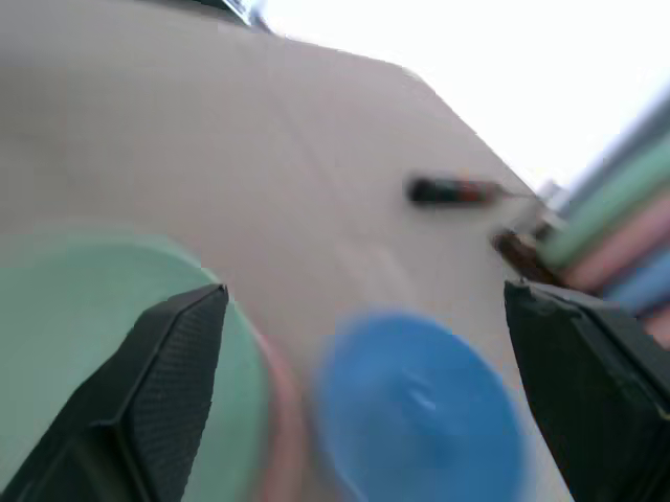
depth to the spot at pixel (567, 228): 46.0 cm
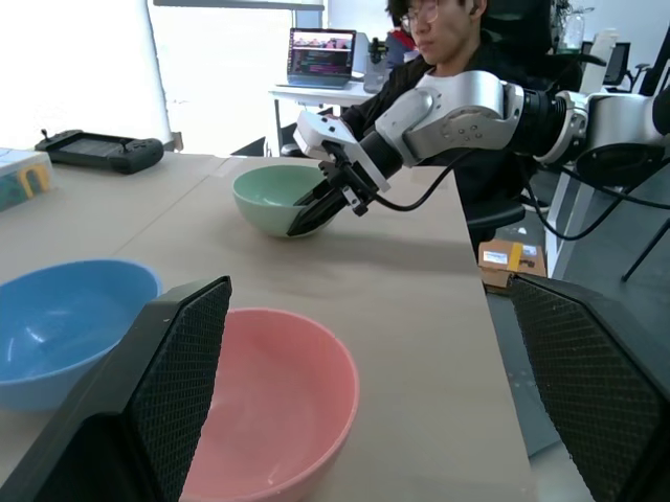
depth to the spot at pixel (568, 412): 7.9 cm
